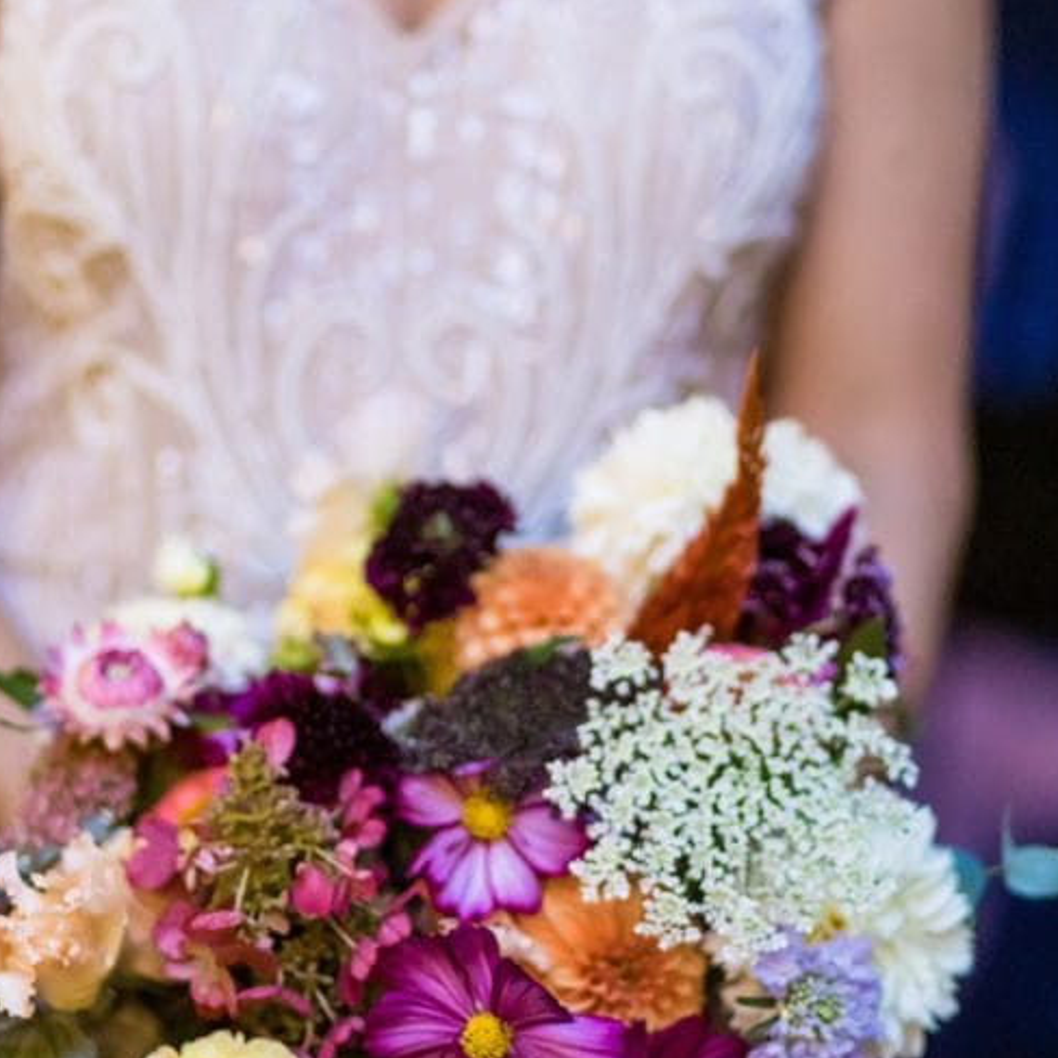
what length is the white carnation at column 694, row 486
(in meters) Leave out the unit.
0.09
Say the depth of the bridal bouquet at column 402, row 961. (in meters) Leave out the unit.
1.18
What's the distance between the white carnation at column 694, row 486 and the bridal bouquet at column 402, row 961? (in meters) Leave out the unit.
0.21
